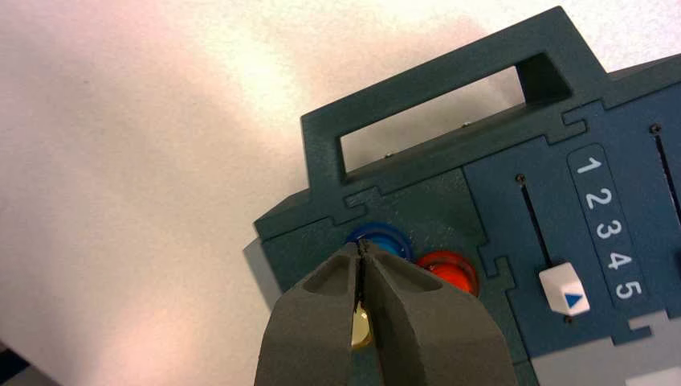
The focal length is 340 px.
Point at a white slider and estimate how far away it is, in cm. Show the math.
Position in the image: (564, 288)
Endpoints: (546, 298), (582, 284)
Size in pixels = √((582 − 546)² + (298 − 284)²) = 39 px
Real size ≈ 1.6 cm
Depth = focal length × real size ÷ size in pixels = 340 × 1.6 ÷ 39 = 13.9 cm
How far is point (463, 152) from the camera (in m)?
0.15
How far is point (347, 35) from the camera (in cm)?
23.0
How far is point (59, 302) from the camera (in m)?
0.28
